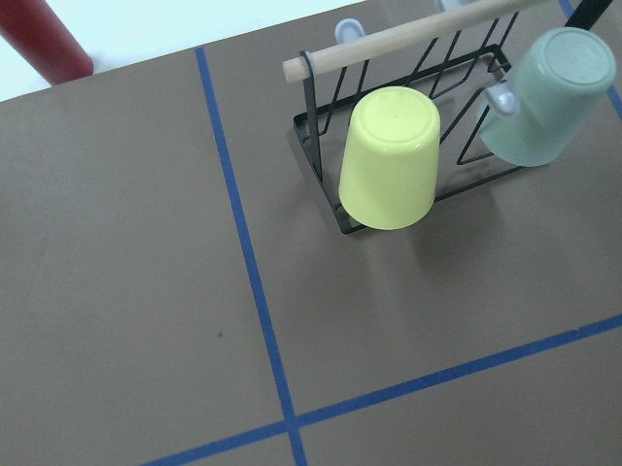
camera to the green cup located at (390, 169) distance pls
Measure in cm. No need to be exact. 29cm.
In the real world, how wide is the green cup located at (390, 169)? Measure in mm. 64mm.
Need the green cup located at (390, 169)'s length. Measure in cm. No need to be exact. 10cm.
